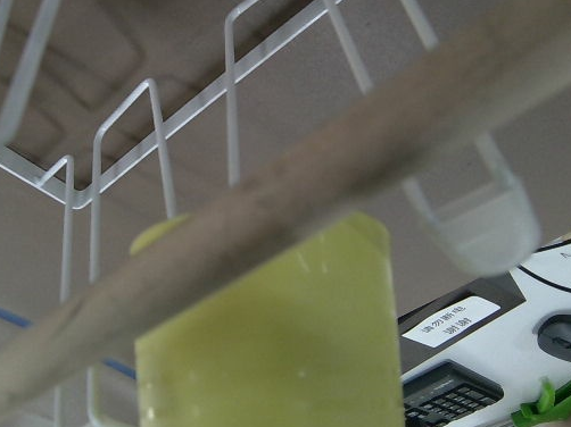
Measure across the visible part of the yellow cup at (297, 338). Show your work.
Actual size ≈ 5.2 cm
Opposite edges: (135, 350), (396, 331)
Size in the image = √((396 − 135)² + (350 − 331)²) = 262 px
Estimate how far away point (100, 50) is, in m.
0.24
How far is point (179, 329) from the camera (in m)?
0.10
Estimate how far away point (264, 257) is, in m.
0.08
